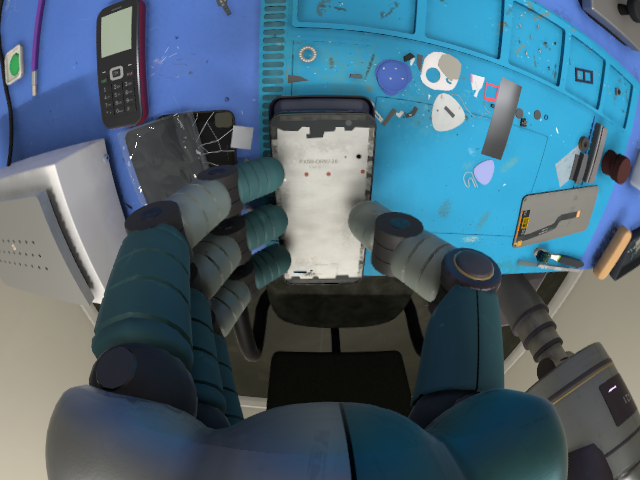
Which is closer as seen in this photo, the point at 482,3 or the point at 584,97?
the point at 482,3

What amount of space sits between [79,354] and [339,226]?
6.850 ft

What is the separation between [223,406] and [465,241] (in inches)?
10.31

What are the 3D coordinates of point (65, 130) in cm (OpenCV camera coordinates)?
(-25.8, -11.1, 17.6)

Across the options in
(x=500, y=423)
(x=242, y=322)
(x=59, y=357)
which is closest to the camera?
(x=500, y=423)

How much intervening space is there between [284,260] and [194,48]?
183 millimetres

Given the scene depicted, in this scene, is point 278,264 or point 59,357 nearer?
point 278,264

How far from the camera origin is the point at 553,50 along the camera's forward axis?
5.59 inches

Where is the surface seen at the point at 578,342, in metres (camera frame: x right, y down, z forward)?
(1.776, 0.704, 1.184)

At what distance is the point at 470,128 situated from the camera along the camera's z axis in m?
0.193

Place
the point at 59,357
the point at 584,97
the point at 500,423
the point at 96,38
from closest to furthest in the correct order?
the point at 500,423 < the point at 96,38 < the point at 584,97 < the point at 59,357

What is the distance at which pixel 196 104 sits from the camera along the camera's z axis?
18.2cm

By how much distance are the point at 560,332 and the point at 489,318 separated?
7.296 ft

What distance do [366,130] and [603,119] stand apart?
298 mm

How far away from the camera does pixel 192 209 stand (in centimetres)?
12.1

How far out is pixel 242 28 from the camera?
0.152 m

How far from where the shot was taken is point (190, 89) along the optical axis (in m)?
0.175

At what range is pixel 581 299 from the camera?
1.227m

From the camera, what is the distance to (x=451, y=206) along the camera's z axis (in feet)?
0.770

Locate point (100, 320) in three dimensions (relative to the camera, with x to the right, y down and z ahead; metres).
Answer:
(-0.063, 0.023, 0.058)

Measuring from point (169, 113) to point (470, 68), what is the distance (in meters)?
0.245

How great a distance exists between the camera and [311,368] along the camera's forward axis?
67.3cm

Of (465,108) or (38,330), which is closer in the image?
(465,108)
